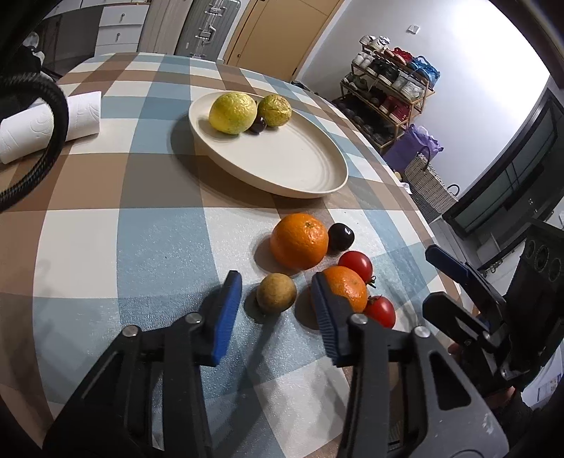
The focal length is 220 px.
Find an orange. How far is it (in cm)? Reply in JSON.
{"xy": [298, 239], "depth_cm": 14.1}
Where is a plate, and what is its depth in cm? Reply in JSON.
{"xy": [294, 159], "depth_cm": 25.8}
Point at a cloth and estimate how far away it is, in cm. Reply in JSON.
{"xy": [134, 224], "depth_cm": 12.6}
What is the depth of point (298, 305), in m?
0.147
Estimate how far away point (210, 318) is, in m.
0.080
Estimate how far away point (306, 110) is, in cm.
42.7
